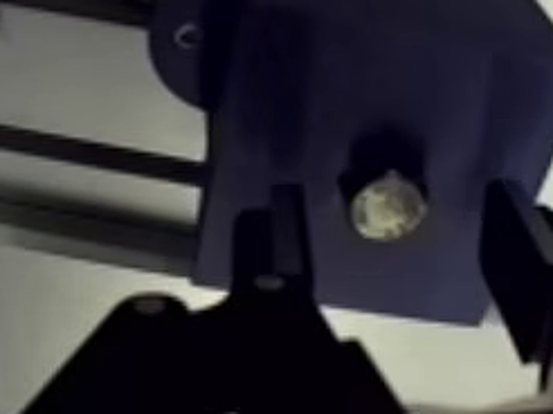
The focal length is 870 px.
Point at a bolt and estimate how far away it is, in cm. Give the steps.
Pixel: (381, 203)
Edges: (354, 229), (418, 192)
Size in the image = √((418 − 354)² + (229 − 192)²) = 74 px
Physical size ≈ 1.6 cm
Depth = focal length × physical size / size in the image = 870 × 1.6 / 74 = 18.8 cm
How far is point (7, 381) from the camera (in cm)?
30.7
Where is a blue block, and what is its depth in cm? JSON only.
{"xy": [387, 59], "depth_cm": 17.3}
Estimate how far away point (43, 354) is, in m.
0.299
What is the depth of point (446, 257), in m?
0.194
